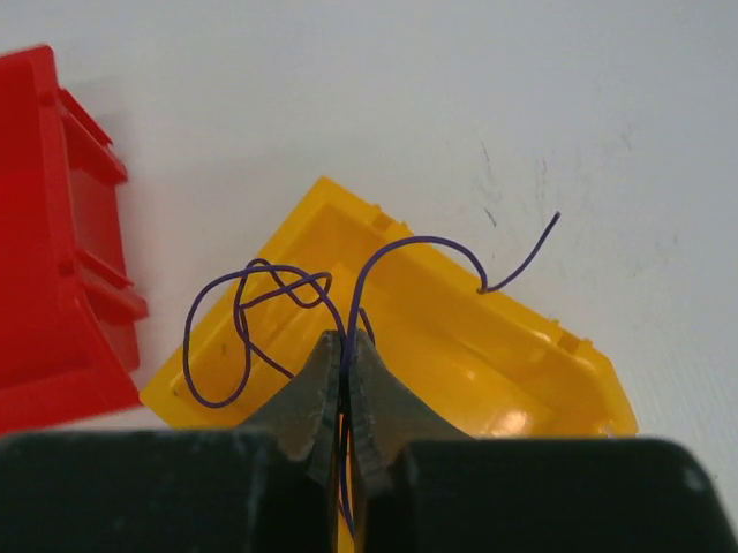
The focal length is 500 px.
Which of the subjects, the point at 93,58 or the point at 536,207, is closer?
the point at 536,207

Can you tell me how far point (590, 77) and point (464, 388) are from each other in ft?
0.725

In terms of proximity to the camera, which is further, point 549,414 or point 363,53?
point 363,53

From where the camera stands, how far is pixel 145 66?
0.328 metres

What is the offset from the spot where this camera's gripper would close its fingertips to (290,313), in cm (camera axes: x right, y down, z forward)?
(-3.3, 0.2, 11.1)

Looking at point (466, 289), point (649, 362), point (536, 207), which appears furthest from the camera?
point (536, 207)

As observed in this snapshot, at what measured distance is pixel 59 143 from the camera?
0.223 metres

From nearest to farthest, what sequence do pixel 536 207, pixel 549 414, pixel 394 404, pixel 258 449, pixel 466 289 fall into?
pixel 258 449 → pixel 394 404 → pixel 466 289 → pixel 549 414 → pixel 536 207

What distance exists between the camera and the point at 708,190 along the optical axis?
0.303 m

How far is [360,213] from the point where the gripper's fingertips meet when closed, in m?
0.079

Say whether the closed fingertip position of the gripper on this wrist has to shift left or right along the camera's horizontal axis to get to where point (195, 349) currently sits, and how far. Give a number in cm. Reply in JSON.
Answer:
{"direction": "left", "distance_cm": 6.0}

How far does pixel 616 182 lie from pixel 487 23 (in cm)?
14.1

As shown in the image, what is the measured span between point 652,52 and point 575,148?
3.76 inches

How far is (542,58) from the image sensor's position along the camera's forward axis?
332 millimetres

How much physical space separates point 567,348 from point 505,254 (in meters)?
0.103

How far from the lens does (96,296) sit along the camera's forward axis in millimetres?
215

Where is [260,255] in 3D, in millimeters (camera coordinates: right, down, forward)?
(-47, -9, 206)

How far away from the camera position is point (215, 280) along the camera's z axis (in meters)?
0.278

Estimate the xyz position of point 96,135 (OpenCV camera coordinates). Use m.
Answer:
(-0.151, -0.078, 0.264)

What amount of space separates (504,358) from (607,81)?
21.2cm

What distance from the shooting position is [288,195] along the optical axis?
0.980 feet

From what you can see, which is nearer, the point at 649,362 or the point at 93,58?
the point at 649,362

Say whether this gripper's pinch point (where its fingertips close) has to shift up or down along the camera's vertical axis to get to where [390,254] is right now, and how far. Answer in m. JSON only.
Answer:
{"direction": "up", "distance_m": 0.028}

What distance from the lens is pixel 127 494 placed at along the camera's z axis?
29mm

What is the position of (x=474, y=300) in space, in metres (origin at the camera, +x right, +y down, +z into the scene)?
(0.042, 0.009, 0.202)

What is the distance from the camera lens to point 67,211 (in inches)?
8.34

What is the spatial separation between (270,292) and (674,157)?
262 millimetres
